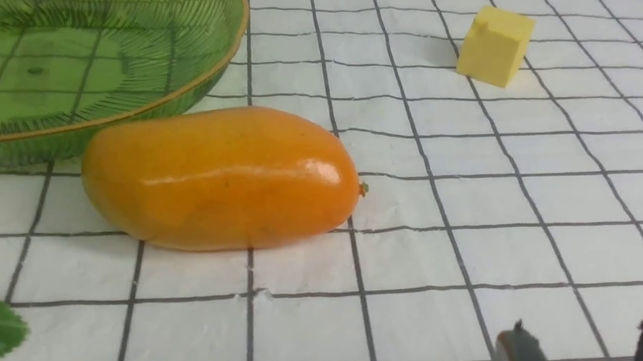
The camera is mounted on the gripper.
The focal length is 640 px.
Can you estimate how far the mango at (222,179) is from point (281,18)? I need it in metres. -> 0.239 m
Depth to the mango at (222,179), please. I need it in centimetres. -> 26.0 cm
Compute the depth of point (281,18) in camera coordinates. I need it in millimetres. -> 469 mm
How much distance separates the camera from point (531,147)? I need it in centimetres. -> 36.2 cm
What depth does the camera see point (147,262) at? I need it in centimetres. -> 27.7 cm
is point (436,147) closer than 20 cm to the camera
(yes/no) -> No
